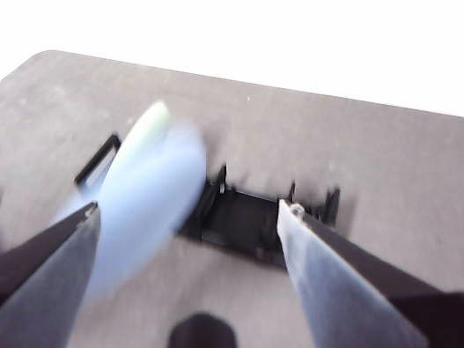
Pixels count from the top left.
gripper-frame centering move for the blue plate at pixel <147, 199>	5.5 cm to the left; 15.8 cm down
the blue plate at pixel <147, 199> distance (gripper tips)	32.3 cm
